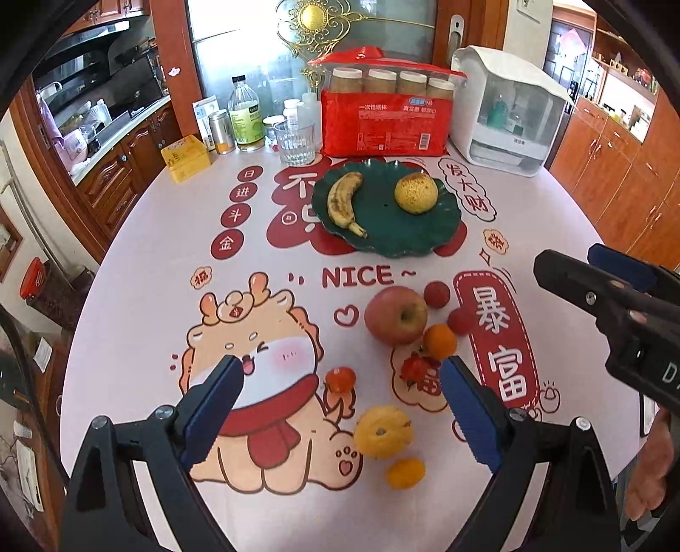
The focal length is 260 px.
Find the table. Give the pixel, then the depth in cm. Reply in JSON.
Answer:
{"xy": [140, 254], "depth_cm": 36.0}

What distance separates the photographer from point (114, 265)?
35.1 centimetres

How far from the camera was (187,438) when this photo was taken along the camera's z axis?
6.0 centimetres

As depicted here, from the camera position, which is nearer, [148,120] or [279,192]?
[279,192]

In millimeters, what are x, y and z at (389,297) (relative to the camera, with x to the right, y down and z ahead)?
(50, 9, 249)

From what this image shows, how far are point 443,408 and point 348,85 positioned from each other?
506 millimetres

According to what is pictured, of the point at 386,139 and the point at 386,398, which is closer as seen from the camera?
the point at 386,398

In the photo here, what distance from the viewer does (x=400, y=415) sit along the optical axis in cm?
19.6

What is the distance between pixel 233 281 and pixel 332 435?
226mm

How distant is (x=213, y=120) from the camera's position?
0.46 meters

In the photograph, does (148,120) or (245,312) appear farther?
(148,120)

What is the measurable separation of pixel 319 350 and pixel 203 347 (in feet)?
0.46

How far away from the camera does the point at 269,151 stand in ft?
1.72

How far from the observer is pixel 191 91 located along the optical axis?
43.5 centimetres

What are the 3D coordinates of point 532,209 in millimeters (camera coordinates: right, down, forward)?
(411, -166, 424)

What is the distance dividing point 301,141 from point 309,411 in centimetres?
45.2

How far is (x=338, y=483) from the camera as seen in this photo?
19.9cm

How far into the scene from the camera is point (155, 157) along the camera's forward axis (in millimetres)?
1247
